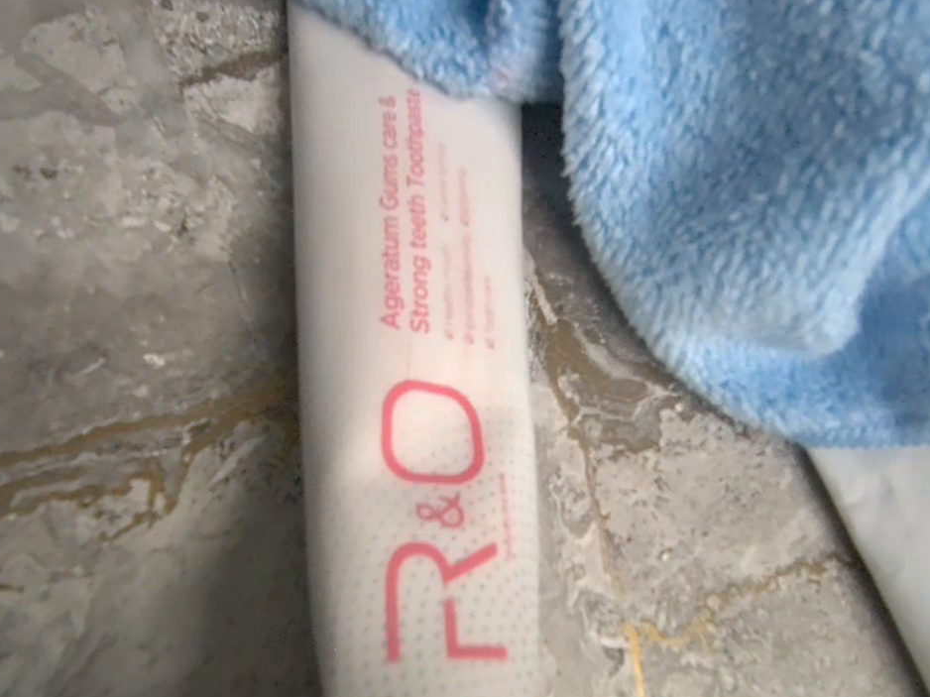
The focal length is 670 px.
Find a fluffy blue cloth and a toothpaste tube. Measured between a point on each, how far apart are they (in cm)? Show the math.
Fluffy blue cloth: pixel (784, 22), depth ≈ 9.8 cm
Toothpaste tube: pixel (407, 159), depth ≈ 10.6 cm
Difference in the image plane ≈ 5.8 cm
Depth difference = 10.6 − 9.8 = 0.8 cm
Distance = √(difference in the image plane² + depth difference²) = √(5.8² + 0.8²) = 5.9 cm
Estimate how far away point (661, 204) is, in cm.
11.4
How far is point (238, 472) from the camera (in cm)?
10.6
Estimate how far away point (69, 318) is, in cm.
10.5
